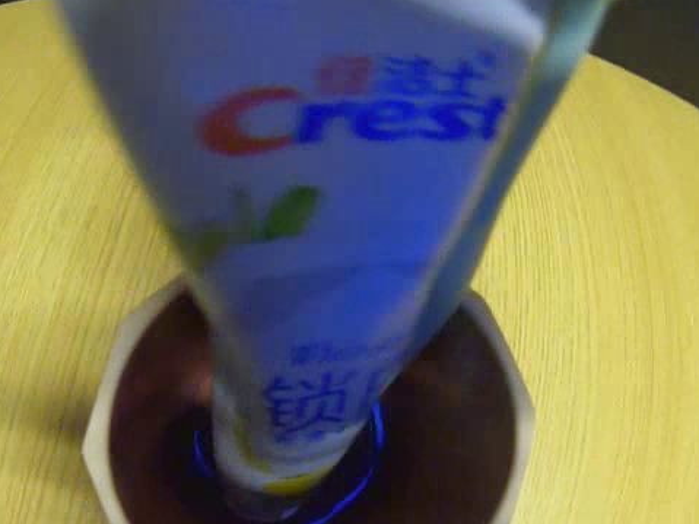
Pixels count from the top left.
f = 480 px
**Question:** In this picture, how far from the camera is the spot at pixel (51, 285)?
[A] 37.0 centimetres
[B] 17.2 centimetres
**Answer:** B

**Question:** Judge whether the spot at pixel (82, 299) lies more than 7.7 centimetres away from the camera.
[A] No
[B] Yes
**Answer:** B

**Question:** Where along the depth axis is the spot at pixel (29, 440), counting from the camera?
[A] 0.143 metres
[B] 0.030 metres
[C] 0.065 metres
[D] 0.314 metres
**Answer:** A

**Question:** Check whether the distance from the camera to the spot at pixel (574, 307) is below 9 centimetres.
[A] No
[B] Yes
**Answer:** A

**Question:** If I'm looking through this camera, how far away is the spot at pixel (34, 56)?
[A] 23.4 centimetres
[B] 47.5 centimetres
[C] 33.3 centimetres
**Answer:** A

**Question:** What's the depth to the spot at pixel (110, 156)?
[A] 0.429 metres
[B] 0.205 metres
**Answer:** B

